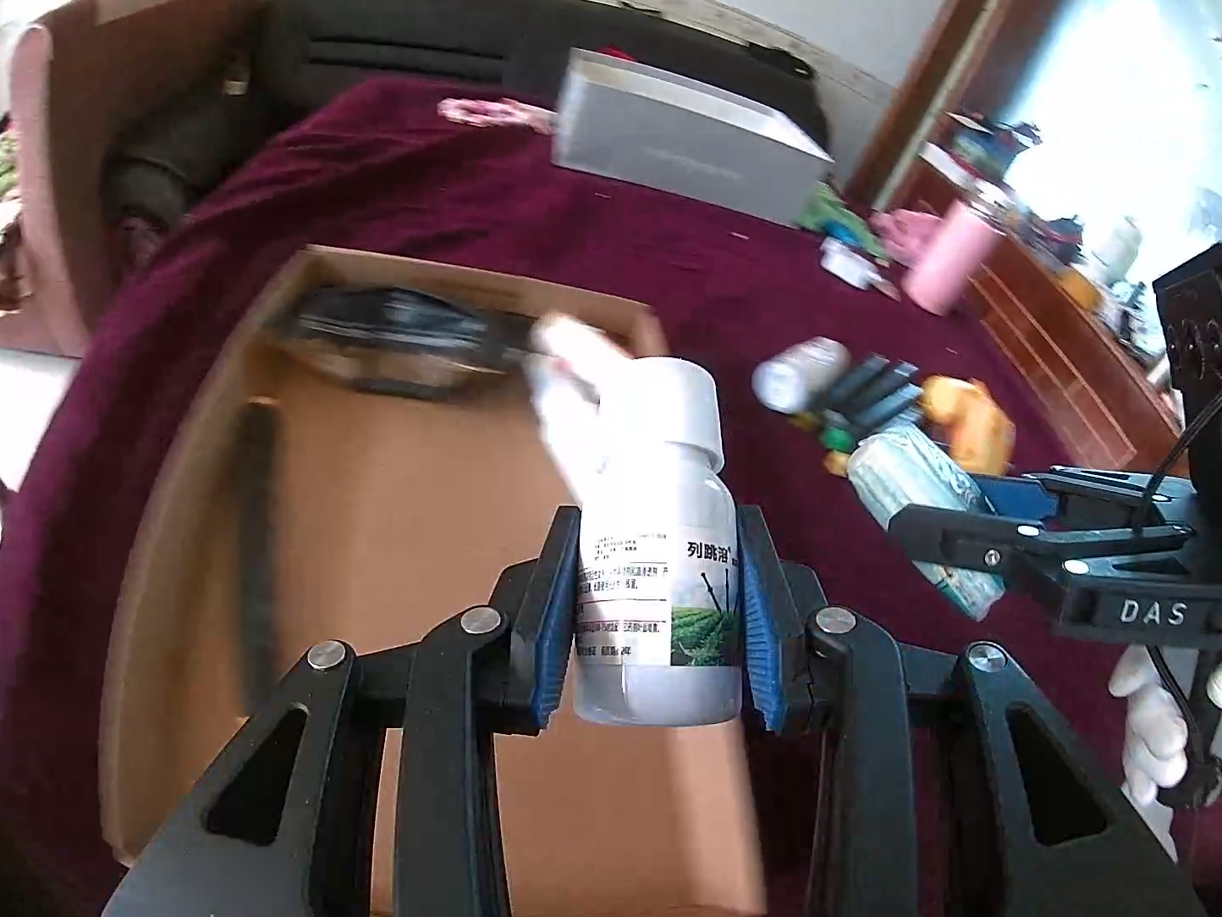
Width-wise, the white pill bottle comes in at 0.032 meters.
The vector from the white pill bottle at pixel (657, 593) to the cardboard box at pixel (404, 505) has a length of 0.144 meters.
